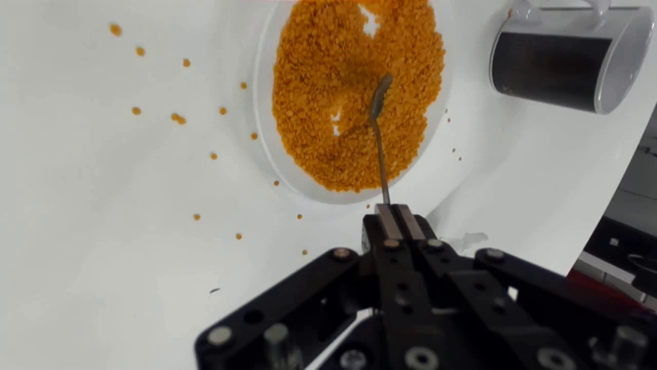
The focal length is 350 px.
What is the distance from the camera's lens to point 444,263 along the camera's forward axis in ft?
0.38

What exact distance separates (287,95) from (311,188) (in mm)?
74

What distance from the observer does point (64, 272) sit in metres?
0.20

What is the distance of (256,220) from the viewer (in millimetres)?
265

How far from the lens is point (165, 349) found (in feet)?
0.86

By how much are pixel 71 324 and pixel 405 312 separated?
223 millimetres

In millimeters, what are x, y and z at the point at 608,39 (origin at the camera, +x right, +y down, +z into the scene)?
(224, -114, 277)

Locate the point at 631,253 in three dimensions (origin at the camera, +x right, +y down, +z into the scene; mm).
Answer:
(1376, 308, 1572)

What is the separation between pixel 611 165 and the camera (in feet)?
2.40

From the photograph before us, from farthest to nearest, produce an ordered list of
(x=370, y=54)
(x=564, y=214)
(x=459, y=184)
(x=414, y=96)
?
(x=564, y=214)
(x=459, y=184)
(x=414, y=96)
(x=370, y=54)

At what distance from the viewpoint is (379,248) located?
0.395 ft

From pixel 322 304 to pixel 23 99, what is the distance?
0.17 metres

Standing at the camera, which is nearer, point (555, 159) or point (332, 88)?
point (332, 88)

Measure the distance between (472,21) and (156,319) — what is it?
1.174ft

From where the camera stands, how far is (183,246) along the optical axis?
9.39 inches

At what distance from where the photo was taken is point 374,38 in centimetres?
25.6

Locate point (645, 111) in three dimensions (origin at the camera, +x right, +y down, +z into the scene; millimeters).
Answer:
(664, -151, 725)

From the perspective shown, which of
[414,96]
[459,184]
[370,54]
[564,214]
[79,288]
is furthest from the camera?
[564,214]

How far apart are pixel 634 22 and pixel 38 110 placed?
40.9cm

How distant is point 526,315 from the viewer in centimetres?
8.5

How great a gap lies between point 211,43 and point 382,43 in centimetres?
12.4

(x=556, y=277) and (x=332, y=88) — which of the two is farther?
(x=332, y=88)

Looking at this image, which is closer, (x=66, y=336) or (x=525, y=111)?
(x=66, y=336)
